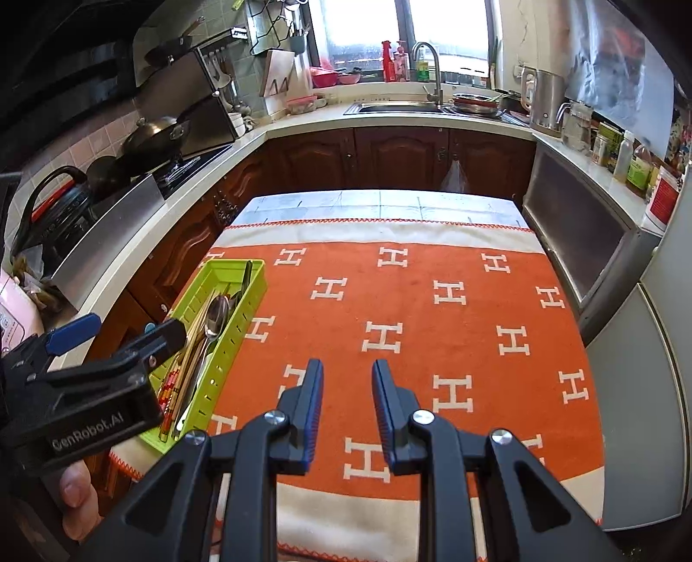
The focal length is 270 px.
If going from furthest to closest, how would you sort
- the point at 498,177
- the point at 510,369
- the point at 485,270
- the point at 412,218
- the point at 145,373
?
the point at 498,177, the point at 412,218, the point at 485,270, the point at 510,369, the point at 145,373

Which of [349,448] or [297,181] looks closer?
[349,448]

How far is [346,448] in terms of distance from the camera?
238 mm

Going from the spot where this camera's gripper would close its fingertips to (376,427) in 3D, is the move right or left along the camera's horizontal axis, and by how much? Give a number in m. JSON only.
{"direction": "right", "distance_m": 0.030}

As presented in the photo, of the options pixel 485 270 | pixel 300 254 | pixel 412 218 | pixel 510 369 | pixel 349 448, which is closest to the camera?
pixel 349 448

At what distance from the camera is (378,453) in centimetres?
23.1

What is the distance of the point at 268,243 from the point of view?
1.579ft

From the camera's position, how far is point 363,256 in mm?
425

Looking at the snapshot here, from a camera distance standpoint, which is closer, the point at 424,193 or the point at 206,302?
the point at 206,302

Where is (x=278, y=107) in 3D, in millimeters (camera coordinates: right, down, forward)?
(-330, -922, 1007)

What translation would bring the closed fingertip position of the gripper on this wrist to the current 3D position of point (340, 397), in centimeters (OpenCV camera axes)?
(-0.8, 7.3, 14.8)

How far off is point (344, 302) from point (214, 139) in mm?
948

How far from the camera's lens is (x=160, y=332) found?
4.36 inches

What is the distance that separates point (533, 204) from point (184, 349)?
118.2 centimetres

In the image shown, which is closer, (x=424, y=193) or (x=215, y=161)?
(x=424, y=193)

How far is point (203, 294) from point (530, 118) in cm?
130.3

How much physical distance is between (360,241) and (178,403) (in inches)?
14.98

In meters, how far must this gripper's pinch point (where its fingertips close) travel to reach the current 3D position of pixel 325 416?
0.16

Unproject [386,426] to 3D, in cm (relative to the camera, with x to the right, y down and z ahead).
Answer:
(1.3, 4.3, 8.1)

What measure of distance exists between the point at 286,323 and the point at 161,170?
0.81m

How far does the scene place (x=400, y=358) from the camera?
30.0 cm

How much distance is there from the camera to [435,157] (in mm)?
879

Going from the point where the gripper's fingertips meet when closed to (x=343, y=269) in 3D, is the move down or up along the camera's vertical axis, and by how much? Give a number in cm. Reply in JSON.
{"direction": "up", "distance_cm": 8.1}

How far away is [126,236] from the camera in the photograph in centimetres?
40.9

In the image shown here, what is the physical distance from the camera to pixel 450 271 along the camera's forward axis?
0.38m

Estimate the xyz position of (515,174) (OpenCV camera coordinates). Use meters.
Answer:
(0.697, -0.509, 0.843)

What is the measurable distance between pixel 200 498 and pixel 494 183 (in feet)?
3.92
